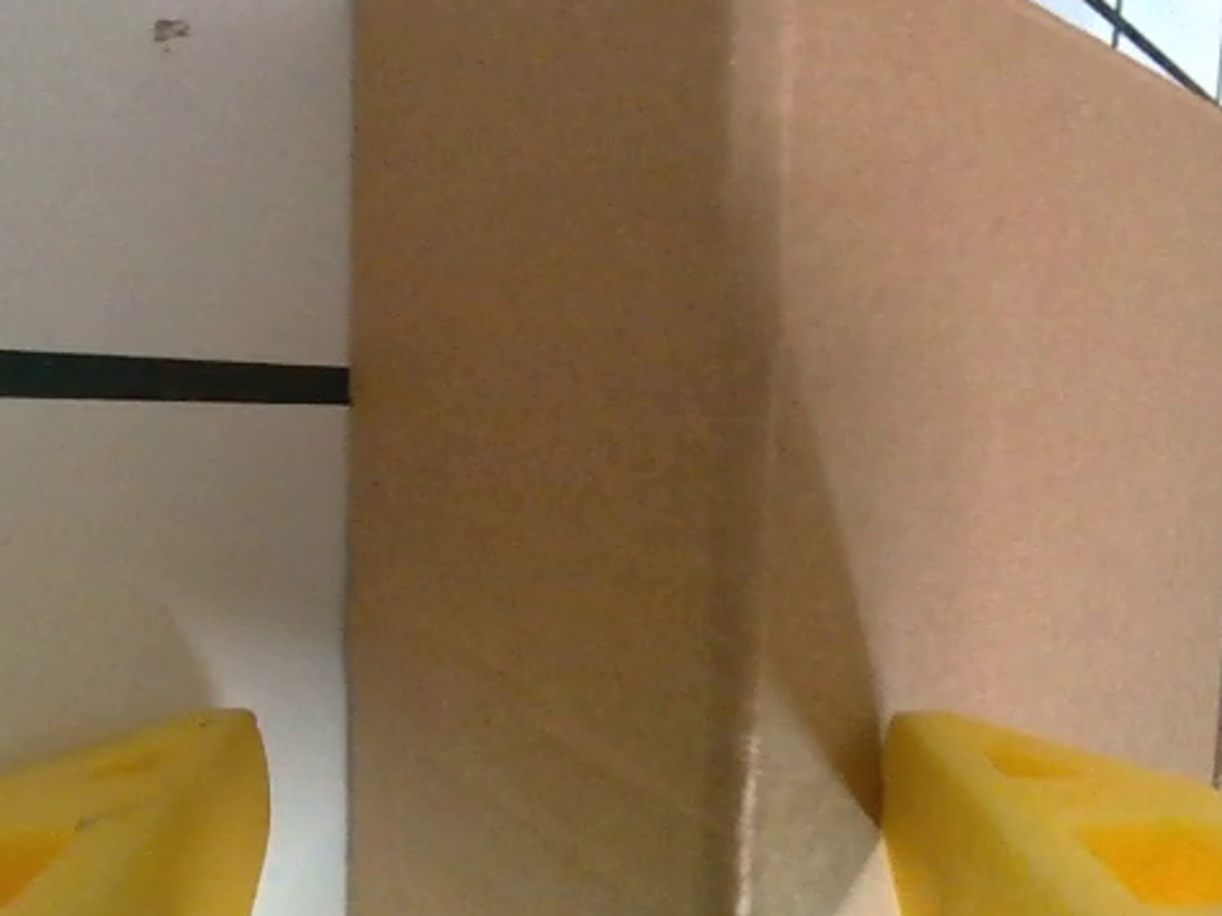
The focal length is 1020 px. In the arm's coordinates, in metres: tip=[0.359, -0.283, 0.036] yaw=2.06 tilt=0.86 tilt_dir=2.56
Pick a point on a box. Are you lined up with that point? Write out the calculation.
Box: at (765, 410)
Where the gripper would land if it went straight down: (566, 759)
Error right in the image ≈ -0.001 m
Error up in the image ≈ 0.034 m
Image right, in the arm's axes = (cos(yaw), sin(yaw)) = (cos(2.06), sin(2.06)) = (-0.470, 0.883)
Image up, in the arm's axes = (-sin(yaw), cos(yaw)) = (-0.883, -0.470)
Move = error right × image right + error up × image up = -0.001 × (-0.470, 0.883) + 0.034 × (-0.883, -0.470) = (-0.030, -0.017) m
Goal = tip + move = (0.359, -0.283) + (-0.030, -0.017) = (0.329, -0.300) m
Distance to move = √((-0.030)² + (-0.017)²) = 0.034 m
Lined up (within 0.02 m)? 0.034 ≥ 0.02, so no
